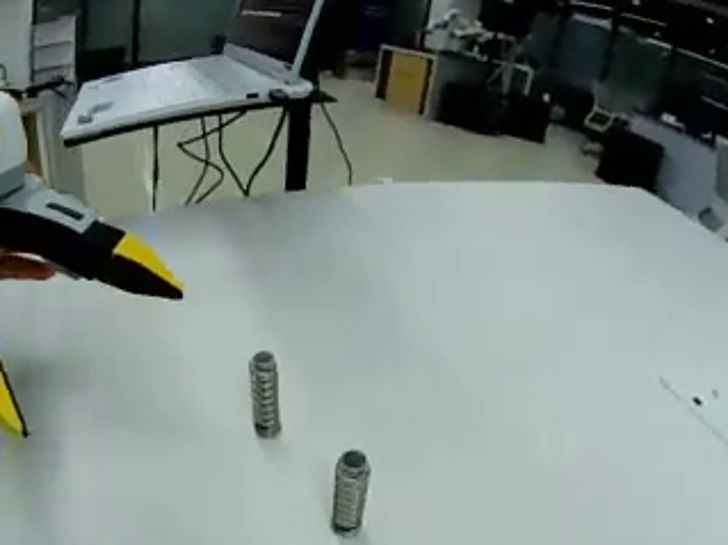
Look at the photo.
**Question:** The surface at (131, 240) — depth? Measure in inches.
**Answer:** 10.1 inches

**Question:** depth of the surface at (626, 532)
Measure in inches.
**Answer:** 9.1 inches

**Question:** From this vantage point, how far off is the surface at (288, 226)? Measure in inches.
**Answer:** 21.2 inches

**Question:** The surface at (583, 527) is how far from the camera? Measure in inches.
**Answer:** 9.2 inches

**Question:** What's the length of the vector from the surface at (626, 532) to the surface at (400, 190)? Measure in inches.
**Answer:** 21.1 inches

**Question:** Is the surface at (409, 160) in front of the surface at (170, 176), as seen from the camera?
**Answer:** Nope

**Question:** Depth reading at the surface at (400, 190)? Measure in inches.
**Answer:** 26.8 inches

